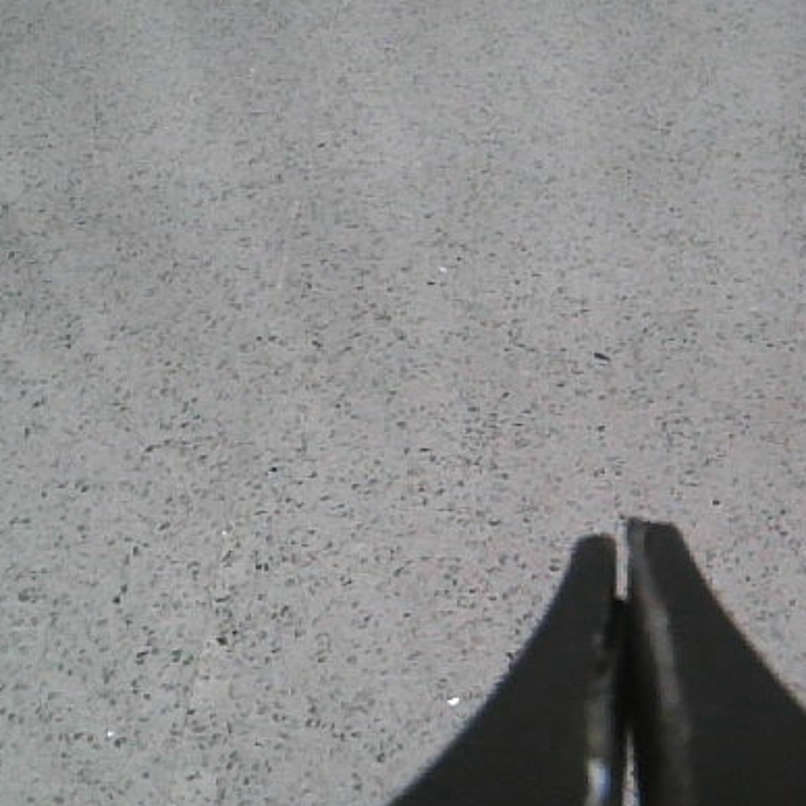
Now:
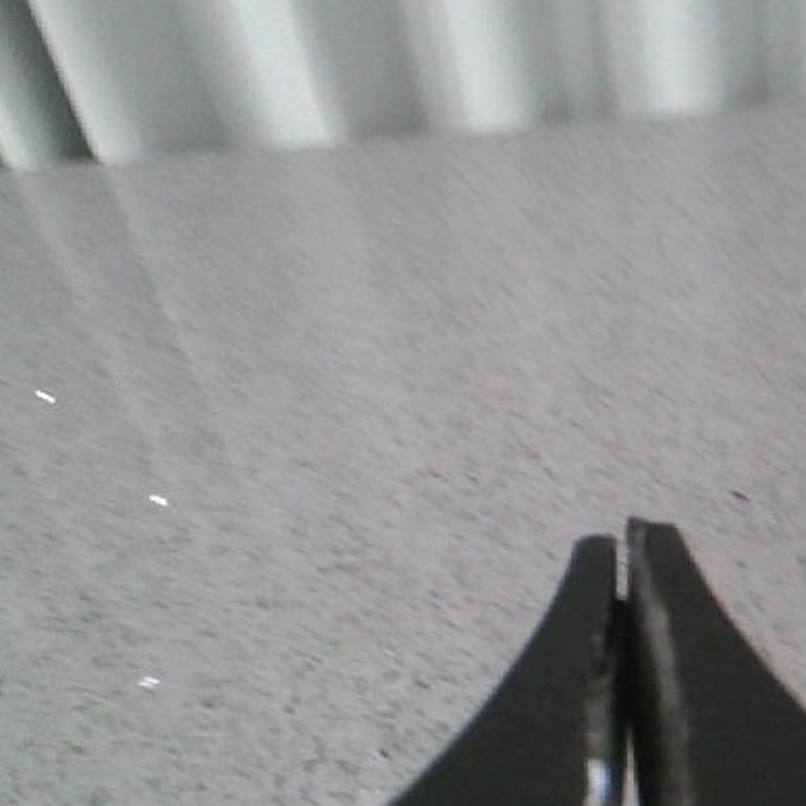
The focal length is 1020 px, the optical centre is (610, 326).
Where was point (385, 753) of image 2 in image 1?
[221, 635]
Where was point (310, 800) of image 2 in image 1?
[140, 688]
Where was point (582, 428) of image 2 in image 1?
[437, 286]
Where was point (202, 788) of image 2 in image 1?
[21, 680]
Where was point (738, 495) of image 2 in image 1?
[599, 355]
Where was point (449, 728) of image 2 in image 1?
[290, 606]
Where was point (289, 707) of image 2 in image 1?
[116, 591]
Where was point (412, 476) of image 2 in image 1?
[250, 340]
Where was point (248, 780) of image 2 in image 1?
[71, 669]
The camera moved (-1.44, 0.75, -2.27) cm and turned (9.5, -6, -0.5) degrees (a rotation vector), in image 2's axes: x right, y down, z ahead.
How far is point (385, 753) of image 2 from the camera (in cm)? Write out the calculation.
Same point in image 1: (221, 635)
Lens distortion: small
Without the rotation = (221, 635) rotated by (-9.5, 6, 0.5) degrees = (315, 813)
Disparity in x = 315 - 385 = -70 px
Pixels from centre = 315 - 610 = -295 px
Depth = (focal length * move right - pixels from centre * move ahead) / disparity = (1020 * (-1.44) - (-295) * (-2.27)) / (-70) = (-1468.8 - 669.65) / (-70) = -2138.45 / (-70) = 30.5 cm
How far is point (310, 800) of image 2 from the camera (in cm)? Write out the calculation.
Same point in image 1: (140, 688)
Lens distortion: small
Without the rotation = (140, 688) rotated by (-9.5, 6, 0.5) degrees = (231, 867)
Disparity in x = 231 - 310 = -79 px
Pixels from centre = 231 - 610 = -379 px
Depth = (focal length * move right - pixels from centre * move ahead) / disparity = (1020 * (-1.44) - (-379) * (-2.27)) / (-79) = (-1468.8 - 860.33) / (-79) = -2329.13 / (-79) = 29.5 cm
